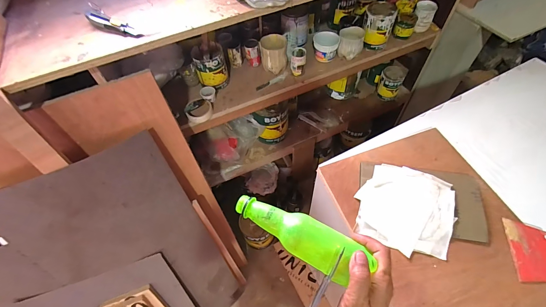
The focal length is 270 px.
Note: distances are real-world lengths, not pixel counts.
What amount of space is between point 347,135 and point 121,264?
1338 mm

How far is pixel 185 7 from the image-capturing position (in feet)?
2.21

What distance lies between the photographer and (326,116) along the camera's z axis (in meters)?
1.40

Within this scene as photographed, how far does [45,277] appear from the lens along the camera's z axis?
80.8 cm

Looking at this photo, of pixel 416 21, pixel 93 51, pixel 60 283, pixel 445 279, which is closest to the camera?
pixel 445 279

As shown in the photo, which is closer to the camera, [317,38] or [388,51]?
[317,38]

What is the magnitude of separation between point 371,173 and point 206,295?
0.88 m

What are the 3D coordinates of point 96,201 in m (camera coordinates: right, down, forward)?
(-0.461, 0.127, 0.707)

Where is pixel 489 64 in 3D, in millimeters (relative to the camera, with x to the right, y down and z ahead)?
(1107, -455, 1379)

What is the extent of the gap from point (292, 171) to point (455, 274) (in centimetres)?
99.4

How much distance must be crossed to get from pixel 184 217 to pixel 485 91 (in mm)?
937

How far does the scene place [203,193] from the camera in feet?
3.19

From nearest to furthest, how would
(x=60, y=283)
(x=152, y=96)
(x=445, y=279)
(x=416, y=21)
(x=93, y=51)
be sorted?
(x=445, y=279) → (x=93, y=51) → (x=152, y=96) → (x=60, y=283) → (x=416, y=21)

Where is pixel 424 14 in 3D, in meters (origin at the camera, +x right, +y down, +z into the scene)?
(0.578, -0.530, 1.032)

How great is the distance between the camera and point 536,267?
0.47 metres

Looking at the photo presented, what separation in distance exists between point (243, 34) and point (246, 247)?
981mm

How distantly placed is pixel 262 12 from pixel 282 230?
54.2 centimetres

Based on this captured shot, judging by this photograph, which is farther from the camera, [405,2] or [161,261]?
[405,2]

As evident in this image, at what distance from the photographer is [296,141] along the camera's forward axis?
49.93 inches

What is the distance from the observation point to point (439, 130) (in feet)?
2.19

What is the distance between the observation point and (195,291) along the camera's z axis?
1047 millimetres

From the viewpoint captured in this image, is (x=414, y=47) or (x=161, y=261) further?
(x=414, y=47)

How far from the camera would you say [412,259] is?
19.13 inches
